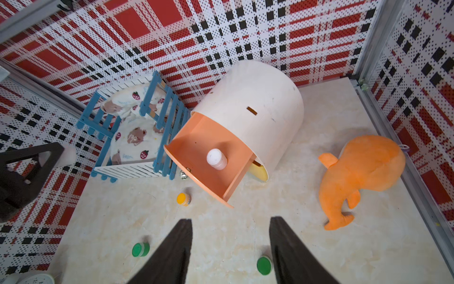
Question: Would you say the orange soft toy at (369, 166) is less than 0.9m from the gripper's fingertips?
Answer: yep

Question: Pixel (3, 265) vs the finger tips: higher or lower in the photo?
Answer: lower

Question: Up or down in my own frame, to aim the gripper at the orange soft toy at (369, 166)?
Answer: down

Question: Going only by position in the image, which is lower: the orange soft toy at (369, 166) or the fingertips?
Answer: the fingertips

